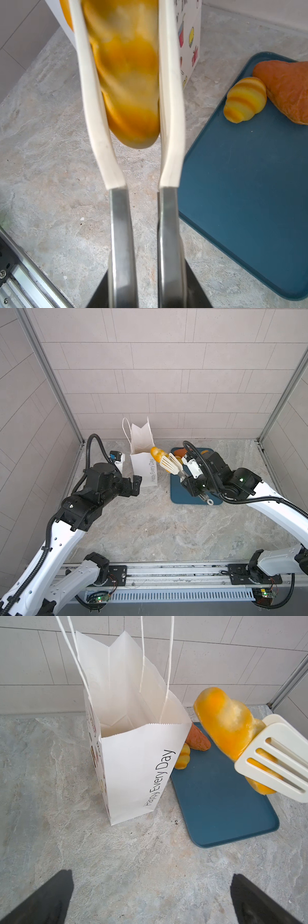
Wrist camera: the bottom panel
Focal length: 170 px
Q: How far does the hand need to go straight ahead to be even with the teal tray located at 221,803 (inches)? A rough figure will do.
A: 13
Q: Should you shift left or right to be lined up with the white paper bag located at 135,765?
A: left
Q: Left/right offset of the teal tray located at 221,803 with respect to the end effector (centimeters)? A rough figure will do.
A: 20 right
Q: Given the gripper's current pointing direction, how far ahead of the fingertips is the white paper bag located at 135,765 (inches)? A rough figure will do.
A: 6
